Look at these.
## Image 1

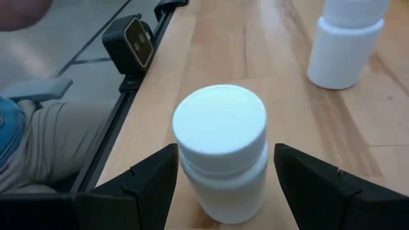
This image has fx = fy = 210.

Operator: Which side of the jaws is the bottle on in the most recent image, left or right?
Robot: Right
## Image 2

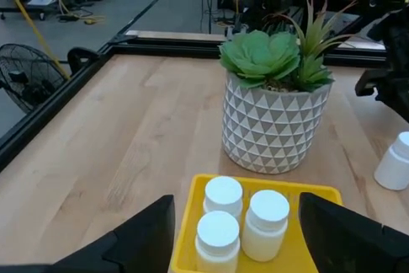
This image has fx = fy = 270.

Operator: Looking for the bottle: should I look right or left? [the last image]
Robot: Right
